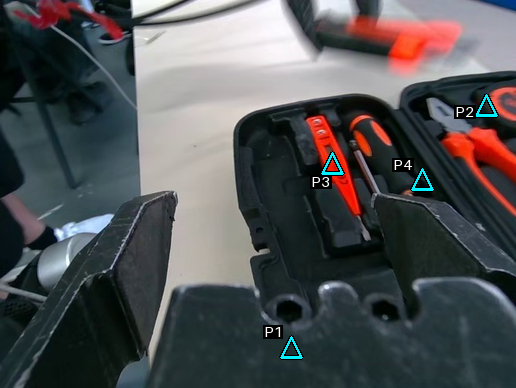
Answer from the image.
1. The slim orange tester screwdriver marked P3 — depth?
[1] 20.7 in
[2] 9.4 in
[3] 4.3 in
2
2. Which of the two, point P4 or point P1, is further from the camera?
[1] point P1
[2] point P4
2
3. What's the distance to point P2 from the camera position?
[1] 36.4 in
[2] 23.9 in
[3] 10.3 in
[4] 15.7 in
3
